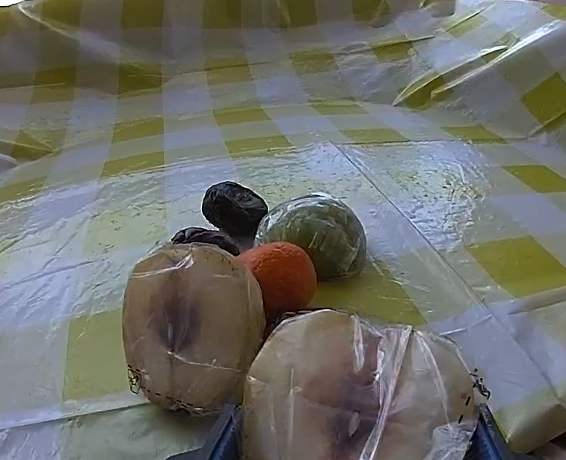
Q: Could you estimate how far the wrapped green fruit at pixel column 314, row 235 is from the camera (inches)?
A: 9.0 inches
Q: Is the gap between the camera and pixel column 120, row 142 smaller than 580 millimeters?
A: yes
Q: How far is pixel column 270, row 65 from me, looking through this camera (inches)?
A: 23.3 inches
